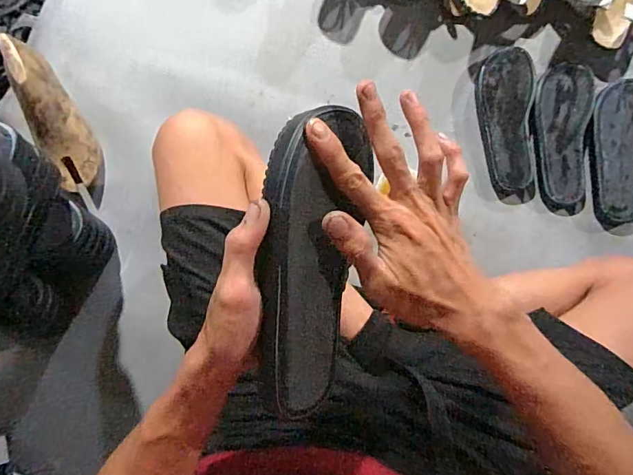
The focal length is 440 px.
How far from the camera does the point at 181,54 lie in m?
0.705

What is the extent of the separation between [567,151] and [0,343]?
2.948ft

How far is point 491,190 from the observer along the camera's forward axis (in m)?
0.710

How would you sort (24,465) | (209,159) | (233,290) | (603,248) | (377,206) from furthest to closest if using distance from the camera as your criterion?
1. (603,248)
2. (24,465)
3. (209,159)
4. (377,206)
5. (233,290)

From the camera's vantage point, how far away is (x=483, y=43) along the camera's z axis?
723 millimetres

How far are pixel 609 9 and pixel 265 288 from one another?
74.0cm

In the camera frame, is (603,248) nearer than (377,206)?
No

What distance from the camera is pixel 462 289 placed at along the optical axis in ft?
1.071

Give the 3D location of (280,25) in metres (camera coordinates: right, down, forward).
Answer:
(-0.059, -0.347, 0.713)

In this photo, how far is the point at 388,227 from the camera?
1.071 ft

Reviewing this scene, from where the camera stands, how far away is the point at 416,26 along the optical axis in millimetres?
720

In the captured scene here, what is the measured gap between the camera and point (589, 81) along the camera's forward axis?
693 millimetres

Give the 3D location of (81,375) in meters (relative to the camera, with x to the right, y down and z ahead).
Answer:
(-0.353, 0.207, 0.654)

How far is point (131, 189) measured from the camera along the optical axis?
0.690m

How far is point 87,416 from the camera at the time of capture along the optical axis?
25.45 inches

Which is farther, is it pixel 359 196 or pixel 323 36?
pixel 323 36

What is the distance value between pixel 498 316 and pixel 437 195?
10.4cm

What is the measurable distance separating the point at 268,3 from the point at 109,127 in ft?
1.072

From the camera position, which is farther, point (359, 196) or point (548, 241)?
point (548, 241)

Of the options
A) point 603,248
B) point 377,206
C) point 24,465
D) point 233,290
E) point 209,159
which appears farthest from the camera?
point 603,248

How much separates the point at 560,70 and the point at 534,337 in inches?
20.97

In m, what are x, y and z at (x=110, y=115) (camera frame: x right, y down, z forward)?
(-0.323, -0.191, 0.682)

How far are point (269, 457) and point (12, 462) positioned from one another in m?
0.442
